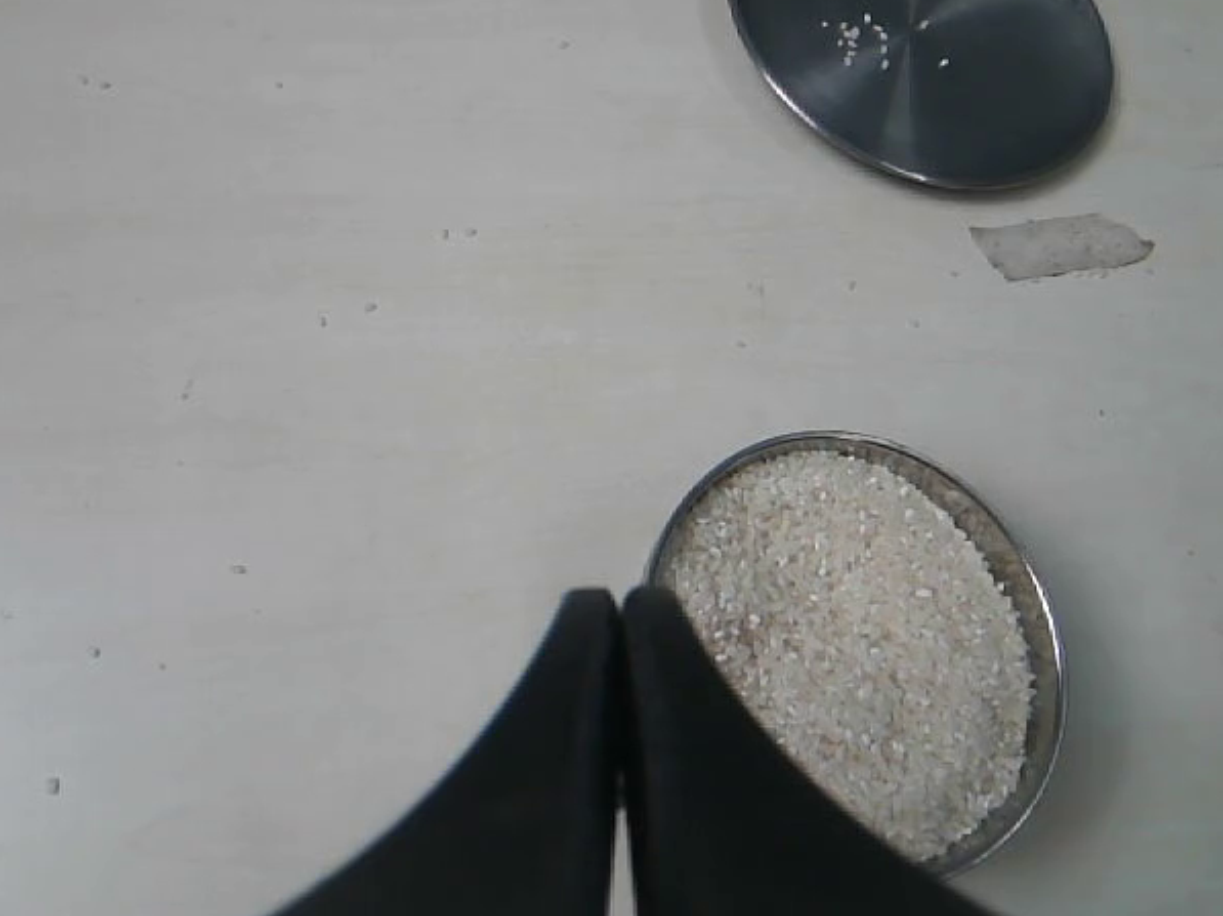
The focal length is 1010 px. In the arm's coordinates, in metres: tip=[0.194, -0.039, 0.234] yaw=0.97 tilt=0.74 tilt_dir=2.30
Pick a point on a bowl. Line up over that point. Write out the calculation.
Bowl: at (945, 488)
Going straight down, the gripper lands at: (454, 735)
Gap right in the image ≈ 0.161 m
Gap up in the image ≈ 0.083 m
Image right, in the arm's axes = (cos(yaw), sin(yaw)) = (cos(0.97), sin(0.97)) = (0.565, 0.825)
Image up, in the arm's axes = (-sin(yaw), cos(yaw)) = (-0.825, 0.565)
Move = gap right * image right + gap up * image up = 0.161 * (0.565, 0.825) + 0.083 * (-0.825, 0.565) = (0.022, 0.180) m
New position = tip + move = (0.194, -0.039) + (0.022, 0.180) = (0.216, 0.141) m
Length of the move = sqrt(0.022^2 + 0.180^2) = 0.181 m
Lined up before the move (within 0.02 m)? 0.181 >= 0.02, so no
